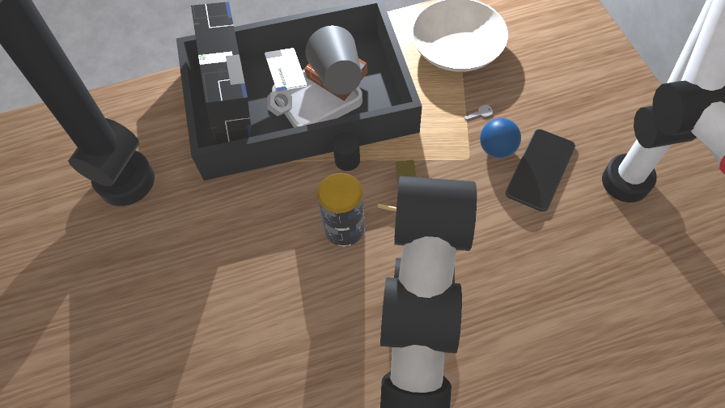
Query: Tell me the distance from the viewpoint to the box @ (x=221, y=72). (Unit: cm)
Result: 91.6
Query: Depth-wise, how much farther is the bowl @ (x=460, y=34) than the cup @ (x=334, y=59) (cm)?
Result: 21.1
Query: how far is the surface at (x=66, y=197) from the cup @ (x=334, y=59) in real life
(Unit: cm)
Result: 50.7
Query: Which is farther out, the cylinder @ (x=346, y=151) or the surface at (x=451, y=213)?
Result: cylinder @ (x=346, y=151)
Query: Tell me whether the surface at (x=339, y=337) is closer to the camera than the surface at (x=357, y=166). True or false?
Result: true
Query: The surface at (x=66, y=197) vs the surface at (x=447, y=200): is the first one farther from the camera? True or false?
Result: true
